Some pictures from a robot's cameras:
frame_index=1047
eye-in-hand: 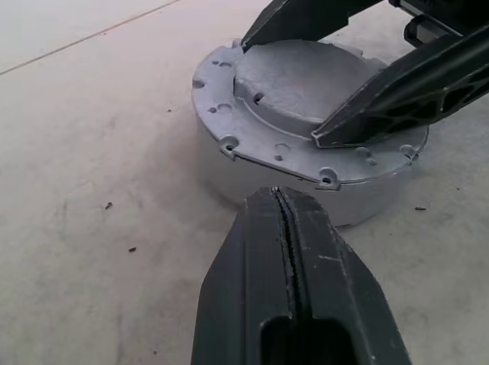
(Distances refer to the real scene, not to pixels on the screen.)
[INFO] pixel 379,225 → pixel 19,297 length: 0.135 m.
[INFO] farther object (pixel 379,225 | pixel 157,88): Pixel 157,88.
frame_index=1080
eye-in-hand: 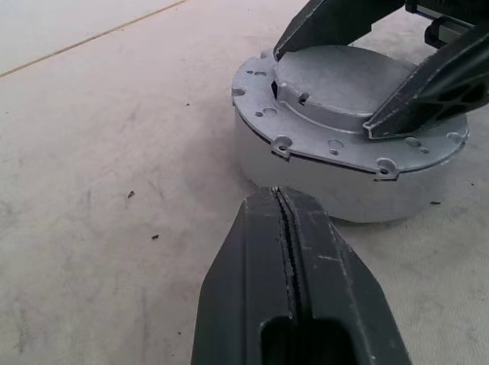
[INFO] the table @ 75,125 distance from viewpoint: 0.203 m.
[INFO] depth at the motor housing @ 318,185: 0.137 m.
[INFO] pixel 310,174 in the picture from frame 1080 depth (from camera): 0.135 m.
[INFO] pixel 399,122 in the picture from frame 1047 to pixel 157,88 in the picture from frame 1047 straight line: 0.146 m.
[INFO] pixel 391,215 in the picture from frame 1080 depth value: 0.142 m.
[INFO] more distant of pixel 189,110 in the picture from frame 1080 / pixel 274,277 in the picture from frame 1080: Pixel 189,110 in the picture from frame 1080.
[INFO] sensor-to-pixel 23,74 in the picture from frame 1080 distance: 0.246 m.
